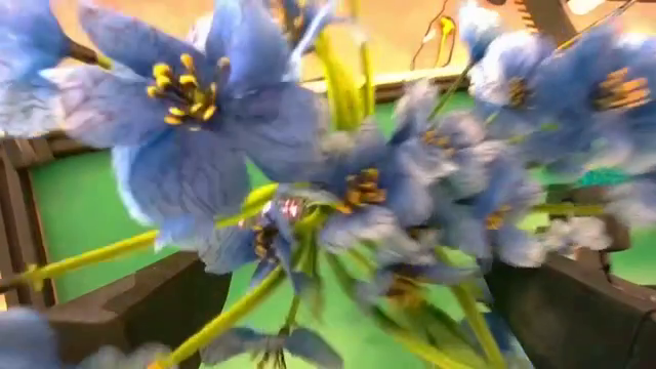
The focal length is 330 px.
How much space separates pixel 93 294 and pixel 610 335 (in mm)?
101

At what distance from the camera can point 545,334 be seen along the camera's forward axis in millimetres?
79

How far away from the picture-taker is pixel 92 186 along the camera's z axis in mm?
269

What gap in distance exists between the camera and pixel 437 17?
491mm

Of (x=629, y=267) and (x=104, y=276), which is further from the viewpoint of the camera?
(x=629, y=267)

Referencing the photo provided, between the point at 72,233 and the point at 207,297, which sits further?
the point at 72,233

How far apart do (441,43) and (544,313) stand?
472 mm

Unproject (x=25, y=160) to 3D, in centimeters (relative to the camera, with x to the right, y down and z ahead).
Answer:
(-22.4, -2.0, 24.1)

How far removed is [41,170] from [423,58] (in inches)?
17.33

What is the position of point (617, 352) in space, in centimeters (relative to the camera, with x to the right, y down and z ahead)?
(5.4, 3.1, 6.2)

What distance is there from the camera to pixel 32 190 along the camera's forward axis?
9.92 inches

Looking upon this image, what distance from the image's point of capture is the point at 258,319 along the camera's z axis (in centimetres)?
28.7

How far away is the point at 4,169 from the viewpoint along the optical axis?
9.25 inches

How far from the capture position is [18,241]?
0.753 ft

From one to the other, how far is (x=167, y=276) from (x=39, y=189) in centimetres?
26.4

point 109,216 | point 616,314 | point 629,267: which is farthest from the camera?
point 629,267

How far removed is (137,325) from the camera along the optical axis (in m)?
0.061

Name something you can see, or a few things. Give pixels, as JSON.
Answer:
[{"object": "blue blossoms", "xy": [236, 122]}]
